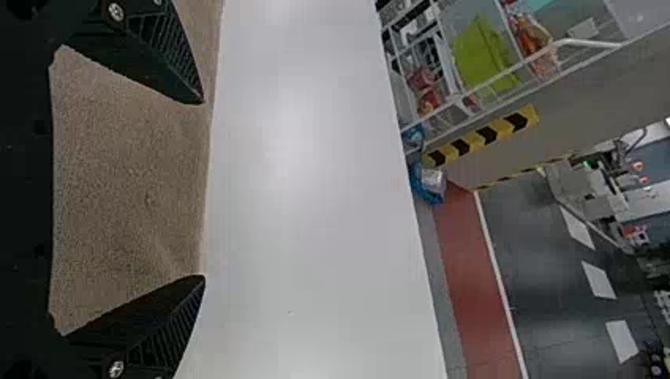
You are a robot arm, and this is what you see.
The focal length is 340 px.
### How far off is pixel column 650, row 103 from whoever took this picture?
Looks like 201.8 centimeters.

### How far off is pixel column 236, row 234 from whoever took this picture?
Looks like 31.6 centimeters.

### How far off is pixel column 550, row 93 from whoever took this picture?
Looks like 200.4 centimeters.

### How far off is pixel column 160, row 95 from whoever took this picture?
Looks like 30.8 centimeters.

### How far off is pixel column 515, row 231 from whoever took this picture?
Looks like 361.8 centimeters.

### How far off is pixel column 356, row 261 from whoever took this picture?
Looks like 41.8 centimeters.

